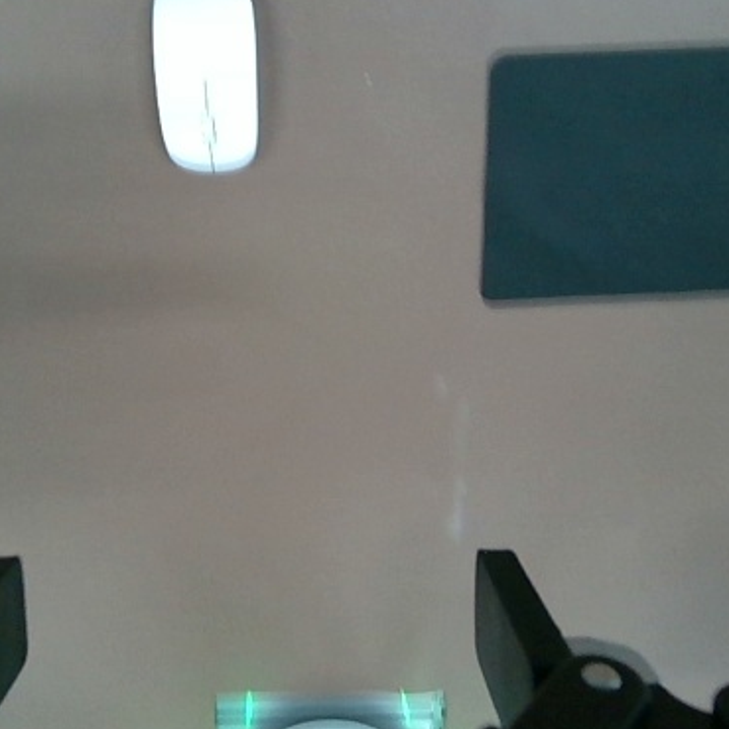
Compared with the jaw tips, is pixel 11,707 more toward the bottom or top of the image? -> bottom
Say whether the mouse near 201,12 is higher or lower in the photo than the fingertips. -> higher
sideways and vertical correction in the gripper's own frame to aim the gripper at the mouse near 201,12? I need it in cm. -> left: 4.6, up: 18.8
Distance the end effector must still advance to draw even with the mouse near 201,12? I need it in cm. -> 28.3
